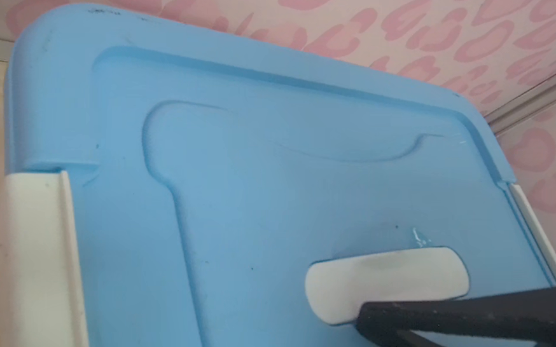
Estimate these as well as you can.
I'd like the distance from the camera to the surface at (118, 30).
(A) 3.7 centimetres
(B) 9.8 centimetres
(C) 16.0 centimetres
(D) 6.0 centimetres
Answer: C
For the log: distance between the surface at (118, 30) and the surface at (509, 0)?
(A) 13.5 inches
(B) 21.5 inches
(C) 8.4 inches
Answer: B
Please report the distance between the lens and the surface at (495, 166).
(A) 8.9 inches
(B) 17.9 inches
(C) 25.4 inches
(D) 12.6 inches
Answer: D
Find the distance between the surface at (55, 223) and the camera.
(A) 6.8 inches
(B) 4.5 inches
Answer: B
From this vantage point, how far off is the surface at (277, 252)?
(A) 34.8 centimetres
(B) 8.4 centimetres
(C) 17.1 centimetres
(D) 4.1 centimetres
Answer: C
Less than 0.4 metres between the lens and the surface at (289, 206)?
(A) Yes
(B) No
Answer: A
